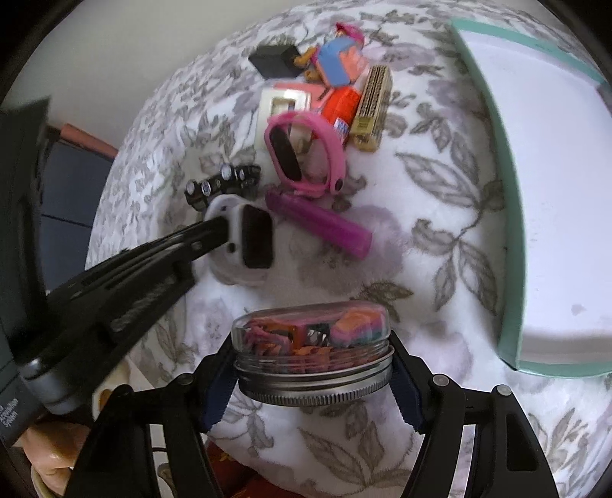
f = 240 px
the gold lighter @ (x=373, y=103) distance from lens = 0.127 meters.
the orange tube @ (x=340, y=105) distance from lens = 0.132 meters.
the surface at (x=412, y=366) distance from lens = 0.082 meters.
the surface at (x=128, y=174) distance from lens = 0.360 meters.
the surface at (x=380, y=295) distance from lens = 0.130 meters.
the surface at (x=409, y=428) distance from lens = 0.109 meters.
